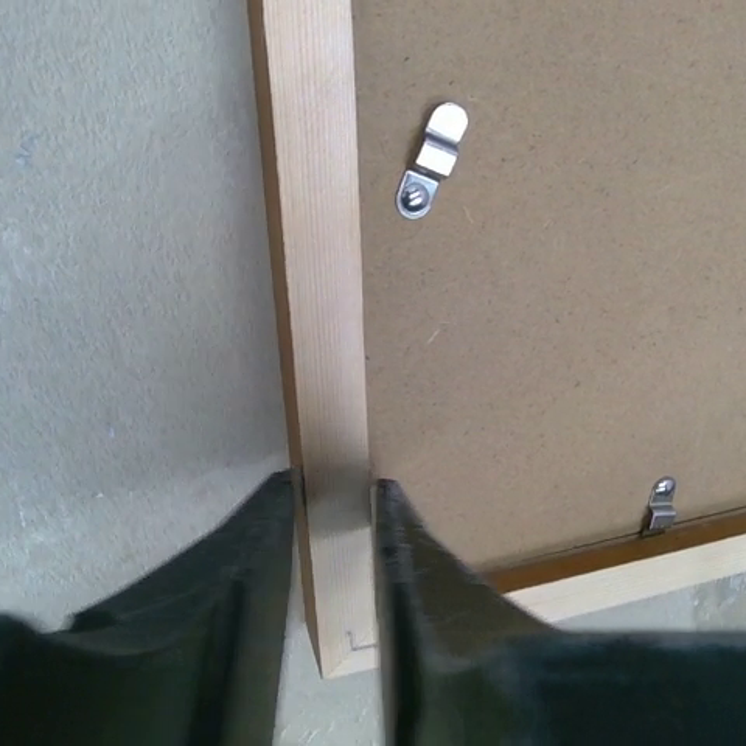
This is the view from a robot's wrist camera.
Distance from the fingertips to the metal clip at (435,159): 73 mm.
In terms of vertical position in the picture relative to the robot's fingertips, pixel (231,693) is further down.
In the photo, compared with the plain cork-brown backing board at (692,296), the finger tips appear lower.
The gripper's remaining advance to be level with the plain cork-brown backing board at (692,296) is 45 mm.
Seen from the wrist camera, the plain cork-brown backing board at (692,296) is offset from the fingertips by 88 mm right.
